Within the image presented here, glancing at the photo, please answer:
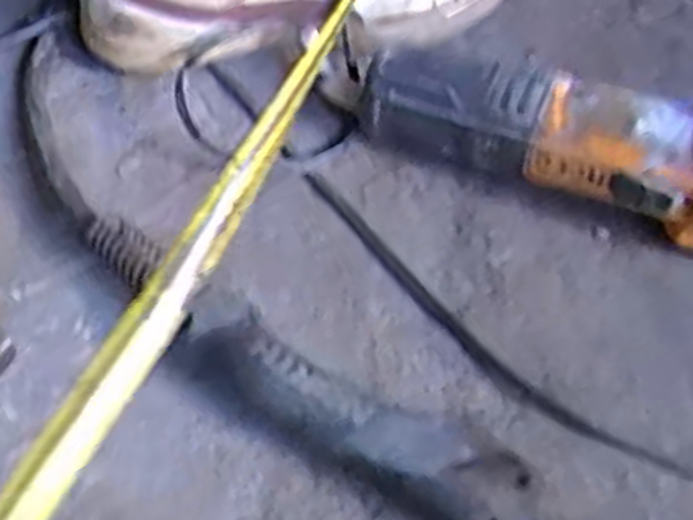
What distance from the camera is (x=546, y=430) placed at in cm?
48.2

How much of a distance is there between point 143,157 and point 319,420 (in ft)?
0.766

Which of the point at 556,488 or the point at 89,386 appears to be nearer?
the point at 89,386

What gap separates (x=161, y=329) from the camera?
0.351 metres

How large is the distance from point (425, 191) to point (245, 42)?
0.531 ft

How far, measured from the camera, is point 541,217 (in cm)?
58.6

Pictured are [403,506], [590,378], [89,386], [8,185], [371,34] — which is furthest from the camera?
[371,34]

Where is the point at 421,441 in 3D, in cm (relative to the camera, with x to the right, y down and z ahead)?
(3.2, 8.0, 43.6)

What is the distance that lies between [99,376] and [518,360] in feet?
0.786

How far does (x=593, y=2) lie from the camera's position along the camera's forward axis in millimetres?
769

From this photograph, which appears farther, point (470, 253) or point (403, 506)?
point (470, 253)

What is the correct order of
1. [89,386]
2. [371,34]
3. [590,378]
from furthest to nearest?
1. [371,34]
2. [590,378]
3. [89,386]

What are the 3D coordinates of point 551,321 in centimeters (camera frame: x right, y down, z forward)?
(10.2, 3.3, 52.9)

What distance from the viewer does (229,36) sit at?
62.1 cm

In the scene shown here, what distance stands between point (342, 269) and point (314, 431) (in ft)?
0.403

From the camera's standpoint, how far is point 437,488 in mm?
421

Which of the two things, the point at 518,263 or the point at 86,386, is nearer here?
the point at 86,386

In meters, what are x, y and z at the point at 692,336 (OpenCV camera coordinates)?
(0.172, 0.040, 0.538)

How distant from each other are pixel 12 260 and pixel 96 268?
0.049 metres

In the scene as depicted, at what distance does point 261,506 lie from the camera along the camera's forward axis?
1.423 feet

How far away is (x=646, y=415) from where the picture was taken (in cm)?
49.5

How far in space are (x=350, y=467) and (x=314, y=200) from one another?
7.32 inches

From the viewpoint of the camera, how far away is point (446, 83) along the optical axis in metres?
0.573
